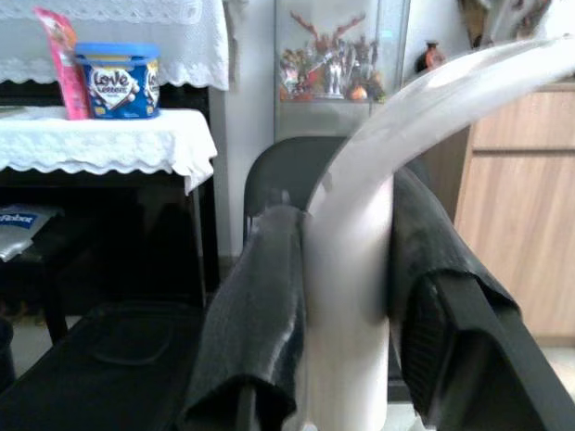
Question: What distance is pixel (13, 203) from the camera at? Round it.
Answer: about 97 centimeters

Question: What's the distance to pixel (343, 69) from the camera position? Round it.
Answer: about 111 centimeters

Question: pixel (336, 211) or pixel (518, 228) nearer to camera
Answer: pixel (336, 211)

